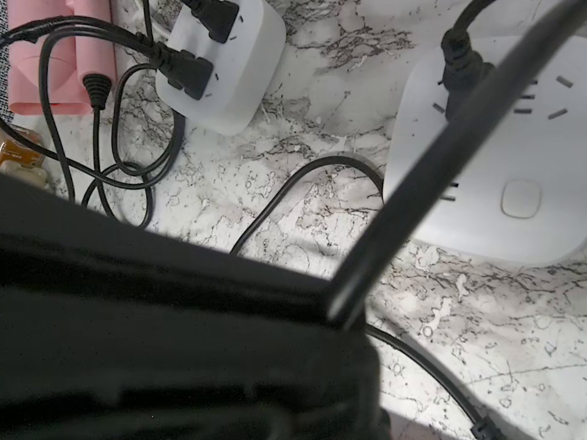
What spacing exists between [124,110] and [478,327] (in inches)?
15.14

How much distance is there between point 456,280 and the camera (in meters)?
0.203

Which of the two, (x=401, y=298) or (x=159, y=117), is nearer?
(x=401, y=298)

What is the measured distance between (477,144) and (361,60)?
0.223m

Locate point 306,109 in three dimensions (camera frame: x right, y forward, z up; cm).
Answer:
(1.1, 28.5, 7.4)

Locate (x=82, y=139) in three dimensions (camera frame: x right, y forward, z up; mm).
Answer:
(-227, 467, 82)

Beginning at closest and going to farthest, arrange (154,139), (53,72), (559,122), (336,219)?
(559,122) → (336,219) → (154,139) → (53,72)

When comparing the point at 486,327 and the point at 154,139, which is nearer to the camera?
the point at 486,327

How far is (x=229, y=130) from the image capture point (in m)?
0.311

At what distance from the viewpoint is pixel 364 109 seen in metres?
0.255

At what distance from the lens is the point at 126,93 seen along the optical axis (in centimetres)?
42.9

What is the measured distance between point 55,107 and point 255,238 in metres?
0.308

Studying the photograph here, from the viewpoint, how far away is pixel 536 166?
6.31 inches

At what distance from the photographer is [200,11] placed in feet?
0.930

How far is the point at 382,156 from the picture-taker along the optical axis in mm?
242

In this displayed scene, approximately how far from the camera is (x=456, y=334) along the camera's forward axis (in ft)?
0.650

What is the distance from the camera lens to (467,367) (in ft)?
0.630

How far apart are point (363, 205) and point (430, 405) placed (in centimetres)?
11.5

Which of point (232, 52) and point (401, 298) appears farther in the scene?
point (232, 52)

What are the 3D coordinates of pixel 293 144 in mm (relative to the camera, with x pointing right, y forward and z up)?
(2, 287, 51)

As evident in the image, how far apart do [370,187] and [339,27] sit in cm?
11.5

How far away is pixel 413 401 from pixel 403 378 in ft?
0.042

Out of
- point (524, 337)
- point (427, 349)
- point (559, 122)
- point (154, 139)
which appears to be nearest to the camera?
point (559, 122)
